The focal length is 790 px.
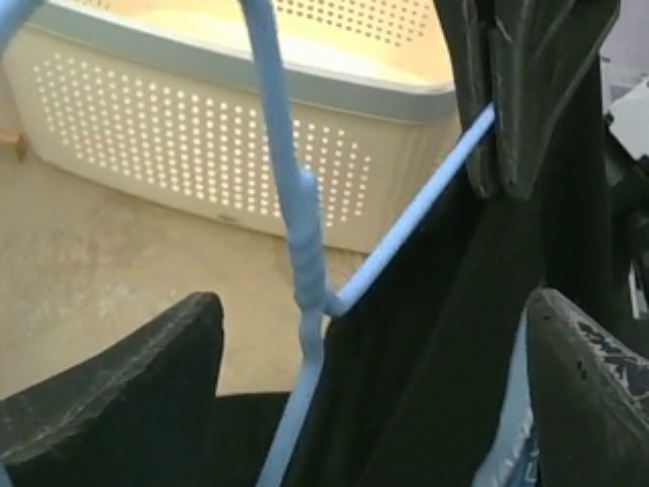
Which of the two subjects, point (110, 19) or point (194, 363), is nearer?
point (194, 363)

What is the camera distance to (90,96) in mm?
583

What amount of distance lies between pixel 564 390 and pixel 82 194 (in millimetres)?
614

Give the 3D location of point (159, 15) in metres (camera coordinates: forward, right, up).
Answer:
(0.806, -0.165, 0.231)

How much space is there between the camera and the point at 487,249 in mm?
225

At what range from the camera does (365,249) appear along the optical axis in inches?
25.28

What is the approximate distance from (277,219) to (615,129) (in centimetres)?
26.5

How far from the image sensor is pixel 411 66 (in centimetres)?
76.7

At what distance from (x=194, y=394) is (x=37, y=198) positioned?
22.81 inches

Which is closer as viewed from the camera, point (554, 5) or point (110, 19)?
point (554, 5)

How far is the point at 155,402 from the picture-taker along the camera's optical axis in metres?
0.110

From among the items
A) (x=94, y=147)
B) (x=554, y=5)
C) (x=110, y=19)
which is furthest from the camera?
(x=94, y=147)

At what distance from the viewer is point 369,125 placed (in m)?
0.523

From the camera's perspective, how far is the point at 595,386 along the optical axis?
9.6 centimetres

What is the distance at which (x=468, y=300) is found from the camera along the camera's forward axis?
0.739 ft

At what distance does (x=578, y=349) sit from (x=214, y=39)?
2.420 feet

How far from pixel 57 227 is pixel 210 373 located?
545mm

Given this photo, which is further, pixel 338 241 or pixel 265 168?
pixel 338 241

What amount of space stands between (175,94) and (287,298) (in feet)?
0.583

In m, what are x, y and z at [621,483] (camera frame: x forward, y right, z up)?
(0.077, 0.029, -0.024)

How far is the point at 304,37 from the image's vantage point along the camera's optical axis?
2.612 feet

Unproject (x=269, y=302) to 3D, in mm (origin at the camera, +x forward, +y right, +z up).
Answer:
(622, -40, -44)

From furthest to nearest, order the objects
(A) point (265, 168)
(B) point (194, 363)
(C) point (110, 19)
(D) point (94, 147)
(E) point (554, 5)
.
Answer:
(D) point (94, 147) > (A) point (265, 168) > (C) point (110, 19) > (E) point (554, 5) > (B) point (194, 363)
